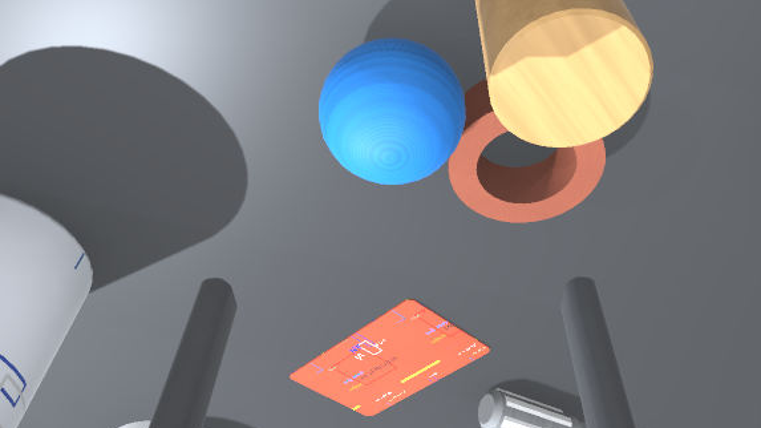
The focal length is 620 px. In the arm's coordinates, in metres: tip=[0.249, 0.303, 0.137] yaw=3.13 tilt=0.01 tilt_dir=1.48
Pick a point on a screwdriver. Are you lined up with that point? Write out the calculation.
Screwdriver: at (530, 424)
Where the gripper would land: (404, 156)
Gap right in the image ≈ 0.056 m
Gap up in the image ≈ -0.188 m
Image right, in the arm's axes = (cos(yaw), sin(yaw)) = (cos(3.13), sin(3.13)) = (-1.000, 0.012)
Image up, in the arm's axes = (-sin(yaw), cos(yaw)) = (-0.012, -1.000)
Move = gap right · image right + gap up · image up = 0.056 · (-1.000, 0.012) + (-0.188) · (-0.012, -1.000) = (-0.054, 0.189) m
Goal = tip + move = (0.249, 0.303) + (-0.054, 0.189) = (0.195, 0.492) m
Distance to move = √((-0.054)² + 0.189²) = 0.197 m
Lined up (within 0.02 m)? 0.197 ≥ 0.02, so no
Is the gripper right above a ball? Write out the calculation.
Ball: at (392, 110)
Where the gripper would land: (404, 156)
Gap right in the image ≈ -0.002 m
Gap up in the image ≈ 0.012 m
Image right, in the arm's axes = (cos(yaw), sin(yaw)) = (cos(3.13), sin(3.13)) = (-1.000, 0.012)
Image up, in the arm's axes = (-sin(yaw), cos(yaw)) = (-0.012, -1.000)
Move = gap right · image right + gap up · image up = -0.002 · (-1.000, 0.012) + 0.012 · (-0.012, -1.000) = (0.002, -0.012) m
Goal = tip + move = (0.249, 0.303) + (0.002, -0.012) = (0.251, 0.291) m
Distance to move = √(0.002² + (-0.012)²) = 0.012 m
Lined up (within 0.02 m)? 0.012 < 0.02, so yes
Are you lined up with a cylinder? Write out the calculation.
Cylinder: at (557, 37)
Where the gripper would land: (404, 156)
Gap right in the image ≈ 0.034 m
Gap up in the image ≈ 0.042 m
Image right, in the arm's axes = (cos(yaw), sin(yaw)) = (cos(3.13), sin(3.13)) = (-1.000, 0.012)
Image up, in the arm's axes = (-sin(yaw), cos(yaw)) = (-0.012, -1.000)
Move = gap right · image right + gap up · image up = 0.034 · (-1.000, 0.012) + 0.042 · (-0.012, -1.000) = (-0.035, -0.042) m
Goal = tip + move = (0.249, 0.303) + (-0.035, -0.042) = (0.214, 0.261) m
Distance to move = √((-0.035)² + (-0.042)²) = 0.055 m
Lined up (within 0.02 m)? 0.055 ≥ 0.02, so no
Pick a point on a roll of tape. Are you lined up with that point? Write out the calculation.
Roll of tape: at (522, 184)
Where the gripper would land: (404, 156)
Gap right in the image ≈ 0.039 m
Gap up in the image ≈ -0.040 m
Image right, in the arm's axes = (cos(yaw), sin(yaw)) = (cos(3.13), sin(3.13)) = (-1.000, 0.012)
Image up, in the arm's axes = (-sin(yaw), cos(yaw)) = (-0.012, -1.000)
Move = gap right · image right + gap up · image up = 0.039 · (-1.000, 0.012) + (-0.040) · (-0.012, -1.000) = (-0.039, 0.040) m
Goal = tip + move = (0.249, 0.303) + (-0.039, 0.040) = (0.210, 0.343) m
Distance to move = √((-0.039)² + 0.040²) = 0.056 m
Lined up (within 0.02 m)? 0.056 ≥ 0.02, so no
